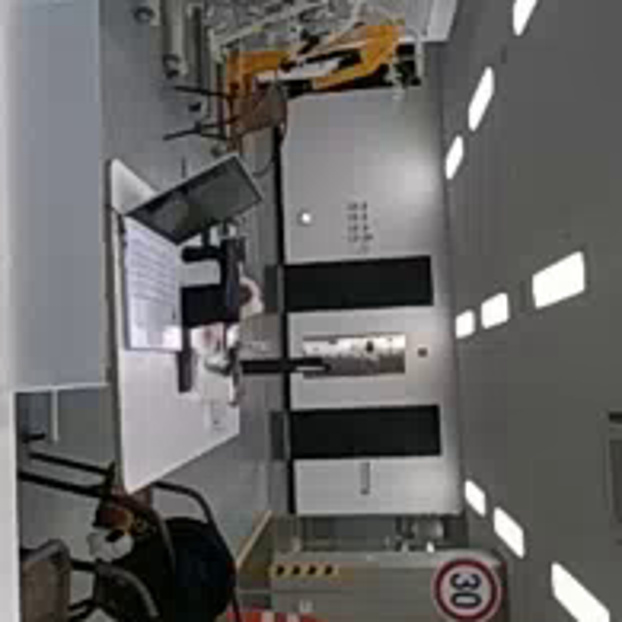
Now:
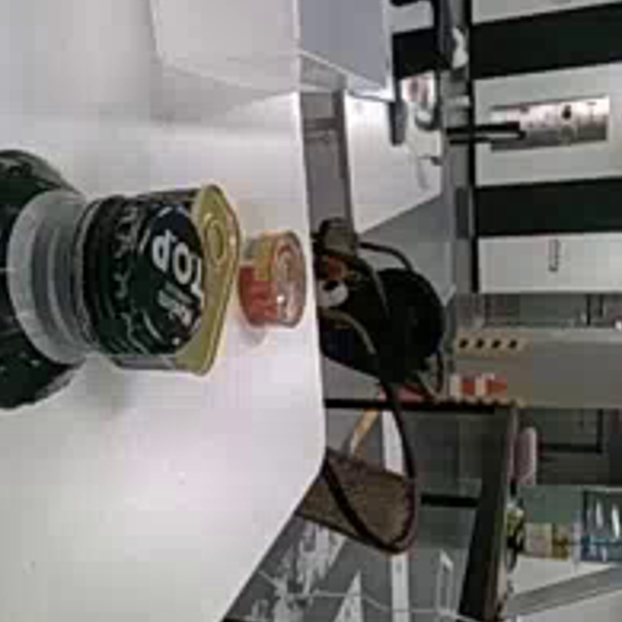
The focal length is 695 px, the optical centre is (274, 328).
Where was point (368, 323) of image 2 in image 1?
[151, 582]
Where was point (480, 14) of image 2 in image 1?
[292, 257]
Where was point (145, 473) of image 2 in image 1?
out of view
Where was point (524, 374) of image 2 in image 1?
[340, 603]
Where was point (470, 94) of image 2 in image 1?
[283, 327]
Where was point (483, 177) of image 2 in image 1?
[297, 401]
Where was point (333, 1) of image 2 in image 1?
[54, 291]
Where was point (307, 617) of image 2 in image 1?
out of view
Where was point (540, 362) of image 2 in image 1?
[353, 591]
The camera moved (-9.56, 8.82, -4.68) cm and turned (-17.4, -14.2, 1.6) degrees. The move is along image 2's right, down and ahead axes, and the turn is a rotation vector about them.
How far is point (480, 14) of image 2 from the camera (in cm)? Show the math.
In image 1: (292, 257)
Lens distortion: small
Corrected for the turn = (292, 257) rotated by (17.4, 14.2, -1.6) degrees = (474, 18)
Shift in x = 474 - 480 = -6 px, too small to triangulate
Depth by eye ≈ 688.2 cm
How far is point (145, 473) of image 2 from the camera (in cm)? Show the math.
In image 1: out of view, so can't triangulate
Depth by eye ≈ 39.0 cm
